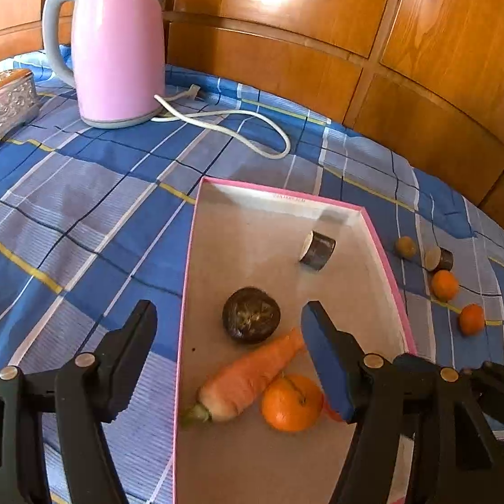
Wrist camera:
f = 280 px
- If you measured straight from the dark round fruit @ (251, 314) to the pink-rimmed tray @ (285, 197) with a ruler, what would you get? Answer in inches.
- 5.5 in
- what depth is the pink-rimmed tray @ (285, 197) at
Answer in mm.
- 283 mm
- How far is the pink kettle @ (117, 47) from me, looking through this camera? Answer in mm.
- 287 mm
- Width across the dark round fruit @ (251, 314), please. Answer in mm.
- 40 mm
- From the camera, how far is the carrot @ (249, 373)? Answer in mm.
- 153 mm
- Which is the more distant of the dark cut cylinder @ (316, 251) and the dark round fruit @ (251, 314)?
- The dark cut cylinder
